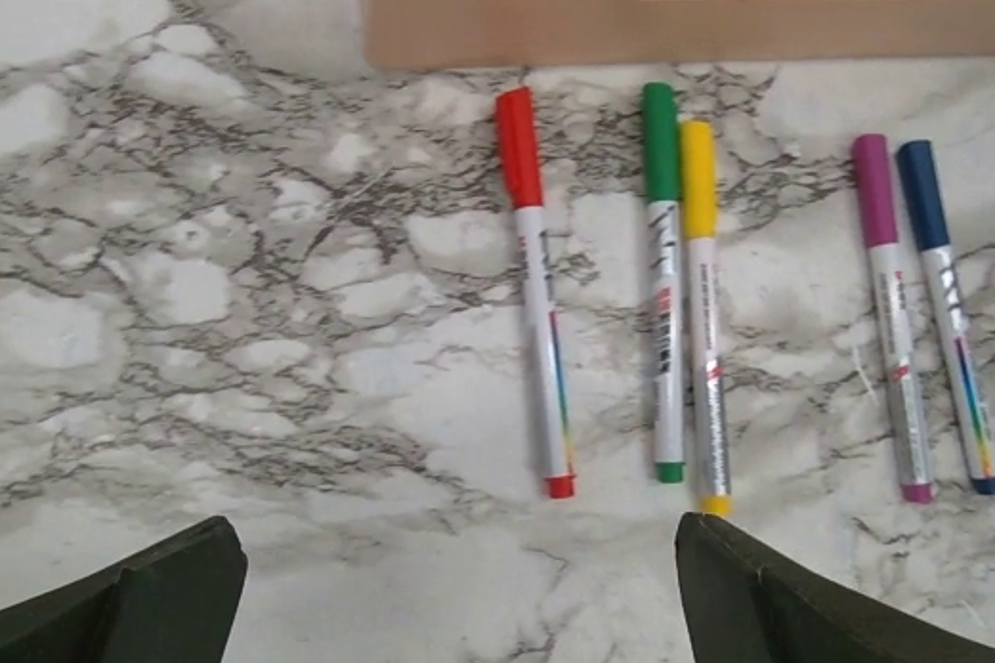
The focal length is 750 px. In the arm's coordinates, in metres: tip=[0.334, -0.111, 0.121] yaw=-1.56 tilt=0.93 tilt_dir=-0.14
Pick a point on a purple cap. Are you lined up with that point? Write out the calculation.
Purple cap: pixel (871, 155)
Spot straight below the gripper: (409, 506)
Gap right in the picture ≈ 0.175 m
Gap up in the picture ≈ 0.130 m
Picture right, in the arm's axes = (cos(yaw), sin(yaw)) = (cos(-1.56), sin(-1.56)) = (0.011, -1.000)
Picture up, in the arm's axes = (-sin(yaw), cos(yaw)) = (1.000, 0.011)
Move = gap right × picture right + gap up × picture up = 0.175 × (0.011, -1.000) + 0.130 × (1.000, 0.011) = (0.132, -0.174) m
New position = tip + move = (0.334, -0.111) + (0.132, -0.174) = (0.466, -0.285) m
Distance to move = √(0.132² + (-0.174)²) = 0.218 m
Lined up (within 0.02 m)? 0.218 ≥ 0.02, so no
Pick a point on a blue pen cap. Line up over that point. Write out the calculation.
Blue pen cap: pixel (917, 169)
Spot straight below the gripper: (409, 506)
Gap right in the picture ≈ 0.190 m
Gap up in the picture ≈ 0.123 m
Picture right, in the arm's axes = (cos(yaw), sin(yaw)) = (cos(-1.56), sin(-1.56)) = (0.011, -1.000)
Picture up, in the arm's axes = (-sin(yaw), cos(yaw)) = (1.000, 0.011)
Move = gap right × picture right + gap up × picture up = 0.190 × (0.011, -1.000) + 0.123 × (1.000, 0.011) = (0.125, -0.189) m
New position = tip + move = (0.334, -0.111) + (0.125, -0.189) = (0.459, -0.300) m
Distance to move = √(0.125² + (-0.189)²) = 0.227 m
Lined up already (within 0.02 m)? 0.227 ≥ 0.02, so no
